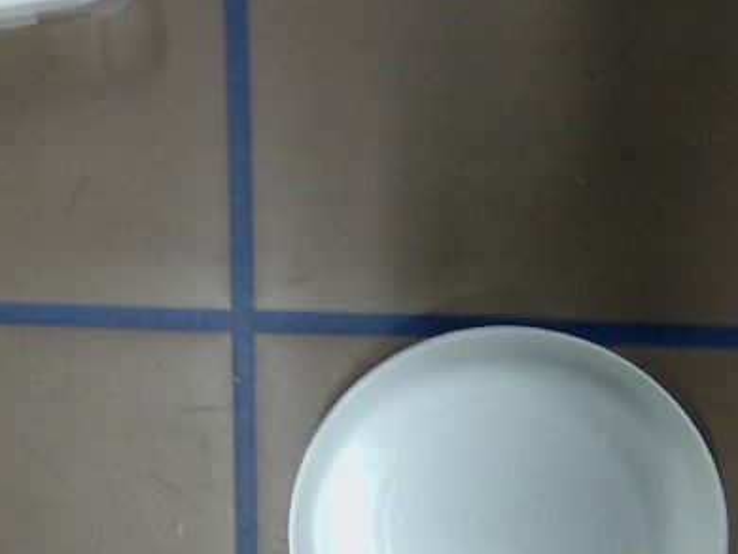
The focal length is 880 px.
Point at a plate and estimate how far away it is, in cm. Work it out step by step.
Pixel: (509, 509)
Edge pixels: (290, 535), (727, 535)
Size in the image = 727 - 290 = 437 px
True size ≈ 17.8 cm
Depth = focal length × true size / size in the image = 880 × 17.8 / 437 = 35.8 cm
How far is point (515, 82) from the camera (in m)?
0.334
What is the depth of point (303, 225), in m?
0.348
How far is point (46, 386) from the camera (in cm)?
37.2
